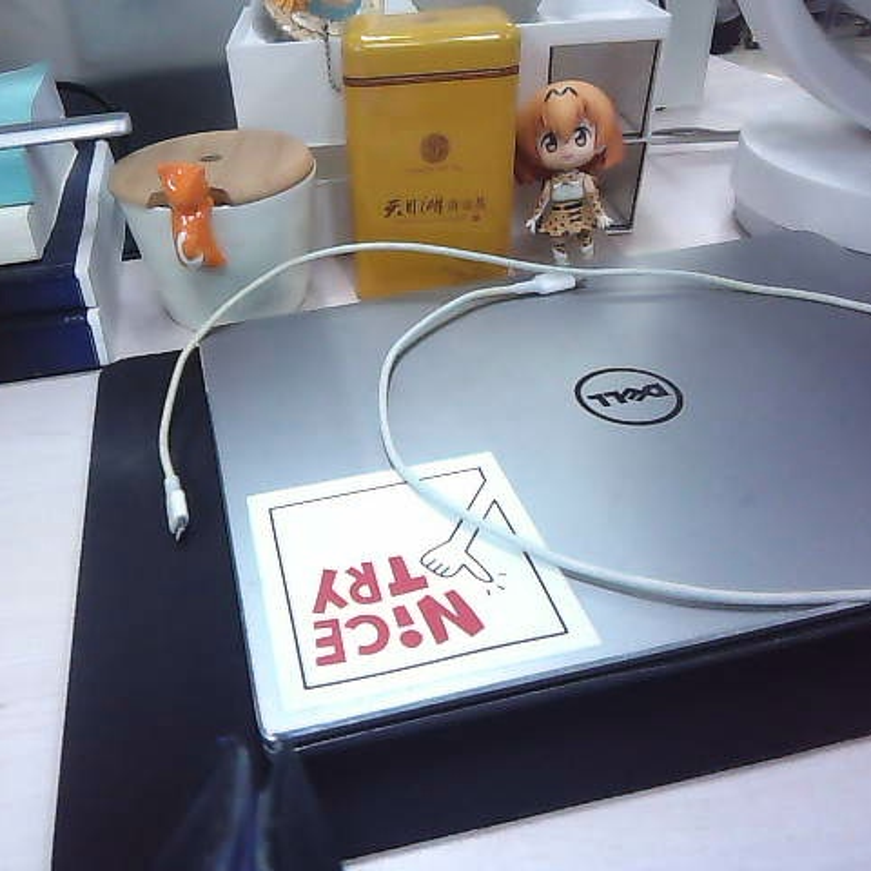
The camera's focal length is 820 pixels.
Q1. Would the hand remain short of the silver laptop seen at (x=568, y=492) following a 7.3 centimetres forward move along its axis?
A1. yes

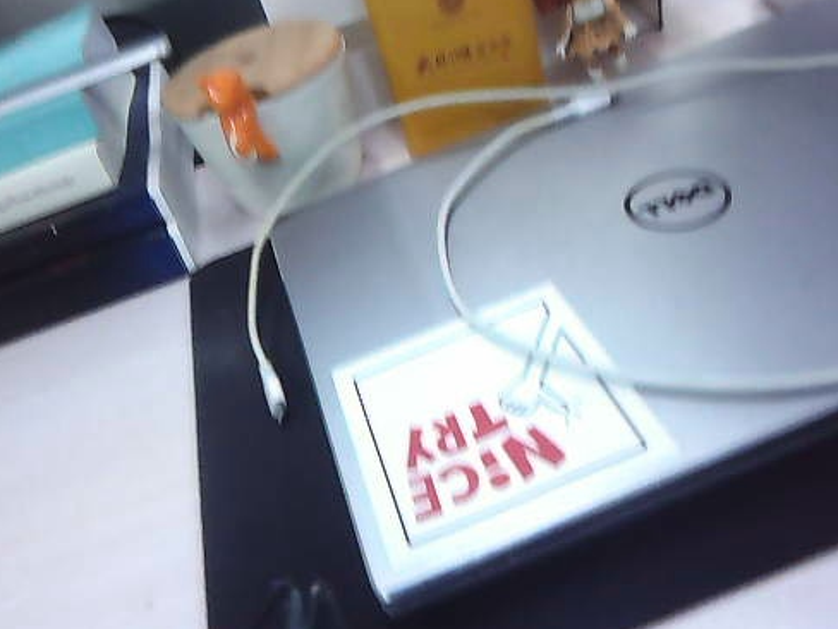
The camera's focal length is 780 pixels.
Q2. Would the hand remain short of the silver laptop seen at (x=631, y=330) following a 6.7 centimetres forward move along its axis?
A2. yes

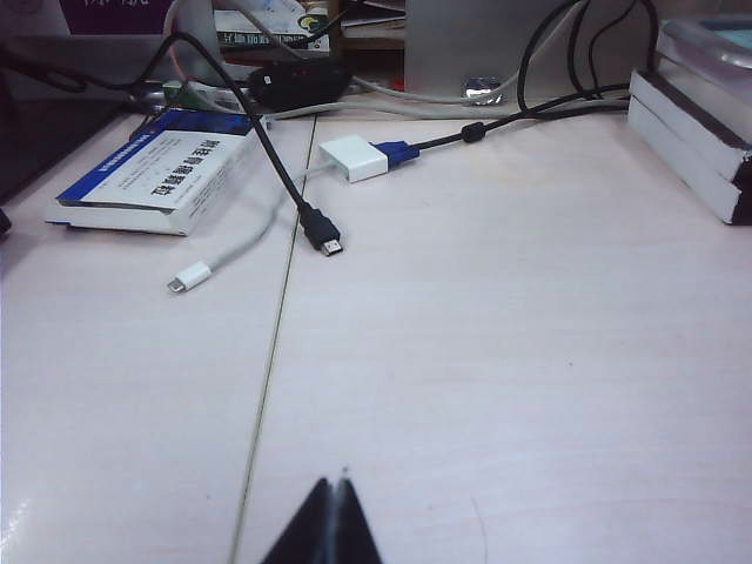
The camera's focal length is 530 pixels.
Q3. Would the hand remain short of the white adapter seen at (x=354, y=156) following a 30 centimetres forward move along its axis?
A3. yes

